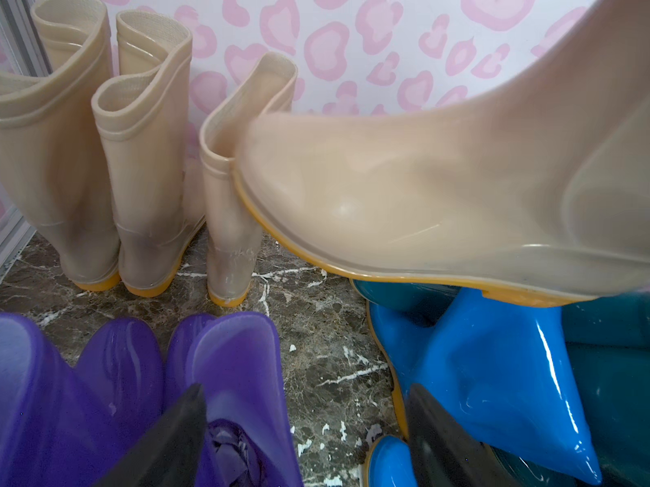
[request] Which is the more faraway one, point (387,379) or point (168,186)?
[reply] point (387,379)
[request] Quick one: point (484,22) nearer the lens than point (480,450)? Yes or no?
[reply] no
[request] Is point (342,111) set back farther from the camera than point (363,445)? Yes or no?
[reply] yes
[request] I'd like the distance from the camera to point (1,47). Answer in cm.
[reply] 32.4 cm
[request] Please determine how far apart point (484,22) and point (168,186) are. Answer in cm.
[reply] 47.1 cm
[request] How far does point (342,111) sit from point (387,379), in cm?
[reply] 41.7 cm
